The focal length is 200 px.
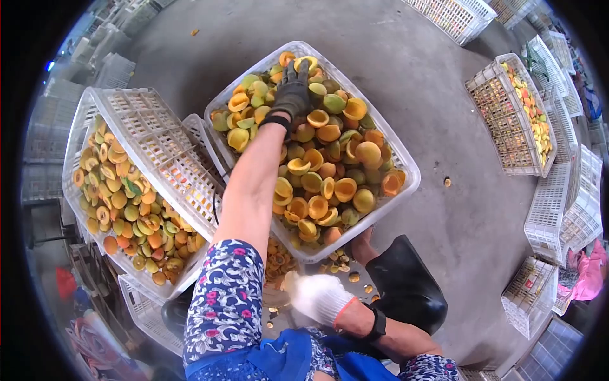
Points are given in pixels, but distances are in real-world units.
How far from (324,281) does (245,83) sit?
1.631 ft

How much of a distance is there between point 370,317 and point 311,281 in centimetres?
11.7

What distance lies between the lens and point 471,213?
0.668 metres

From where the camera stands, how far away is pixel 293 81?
1.324ft

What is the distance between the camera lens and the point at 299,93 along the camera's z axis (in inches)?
15.41

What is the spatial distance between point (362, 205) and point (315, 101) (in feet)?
0.930

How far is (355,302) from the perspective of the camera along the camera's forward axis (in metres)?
0.275

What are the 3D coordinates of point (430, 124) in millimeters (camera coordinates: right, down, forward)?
(453, -292, 661)

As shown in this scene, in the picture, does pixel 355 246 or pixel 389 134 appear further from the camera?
pixel 355 246

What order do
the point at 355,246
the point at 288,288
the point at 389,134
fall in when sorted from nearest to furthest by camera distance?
the point at 288,288 → the point at 389,134 → the point at 355,246

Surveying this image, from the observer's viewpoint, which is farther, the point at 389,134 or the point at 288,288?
the point at 389,134

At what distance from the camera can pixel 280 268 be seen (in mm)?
641

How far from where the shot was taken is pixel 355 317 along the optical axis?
255mm

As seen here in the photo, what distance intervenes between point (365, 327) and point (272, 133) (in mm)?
359

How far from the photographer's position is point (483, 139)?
626mm

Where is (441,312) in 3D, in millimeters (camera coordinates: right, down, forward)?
(247, 233, 283)

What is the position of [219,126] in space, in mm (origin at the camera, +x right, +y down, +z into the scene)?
(-270, -191, 459)

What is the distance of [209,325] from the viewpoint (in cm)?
12.4

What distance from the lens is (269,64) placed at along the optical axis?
17.41 inches

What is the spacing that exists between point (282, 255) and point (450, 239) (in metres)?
0.706

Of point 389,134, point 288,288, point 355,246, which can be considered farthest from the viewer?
point 355,246

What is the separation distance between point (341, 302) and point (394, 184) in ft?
0.986
